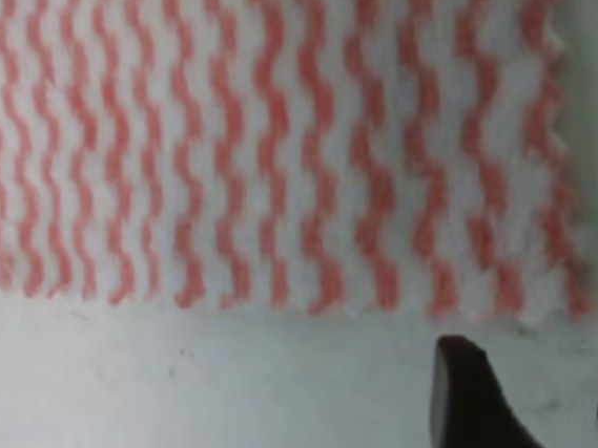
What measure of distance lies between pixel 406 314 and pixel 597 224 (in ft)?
0.161

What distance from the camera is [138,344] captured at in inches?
8.07

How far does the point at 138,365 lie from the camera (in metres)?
0.206

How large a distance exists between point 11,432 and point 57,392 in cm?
3.3

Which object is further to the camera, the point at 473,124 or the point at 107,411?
the point at 107,411

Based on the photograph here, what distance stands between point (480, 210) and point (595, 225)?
0.082ft

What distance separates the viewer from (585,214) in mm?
146

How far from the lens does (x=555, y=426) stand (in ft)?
0.498

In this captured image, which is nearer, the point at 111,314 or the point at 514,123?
the point at 514,123

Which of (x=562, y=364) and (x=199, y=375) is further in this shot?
(x=199, y=375)

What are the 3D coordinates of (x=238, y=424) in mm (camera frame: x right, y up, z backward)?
(-18, -61, -192)

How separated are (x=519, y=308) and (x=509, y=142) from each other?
3.9 cm

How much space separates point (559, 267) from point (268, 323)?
0.079 meters

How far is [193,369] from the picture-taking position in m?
0.196

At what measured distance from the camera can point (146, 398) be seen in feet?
0.680

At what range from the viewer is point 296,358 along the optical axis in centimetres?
17.8

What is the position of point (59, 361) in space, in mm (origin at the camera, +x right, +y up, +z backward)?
(-84, -48, -224)

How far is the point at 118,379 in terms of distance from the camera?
0.695 feet

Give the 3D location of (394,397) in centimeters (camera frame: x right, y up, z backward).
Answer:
(2.5, -4.6, -16.8)

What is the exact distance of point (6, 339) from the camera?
23.5 centimetres

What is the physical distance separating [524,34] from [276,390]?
11.3 centimetres
